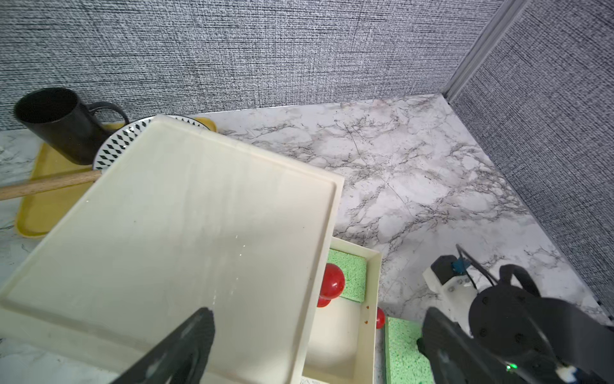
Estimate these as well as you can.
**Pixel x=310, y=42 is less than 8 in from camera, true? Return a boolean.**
false

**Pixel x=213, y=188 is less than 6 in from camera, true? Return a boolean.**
false

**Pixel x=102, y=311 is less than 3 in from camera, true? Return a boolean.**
false

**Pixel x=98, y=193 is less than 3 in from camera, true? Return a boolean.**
false

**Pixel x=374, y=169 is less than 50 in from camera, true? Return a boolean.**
true

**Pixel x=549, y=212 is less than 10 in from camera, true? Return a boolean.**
false

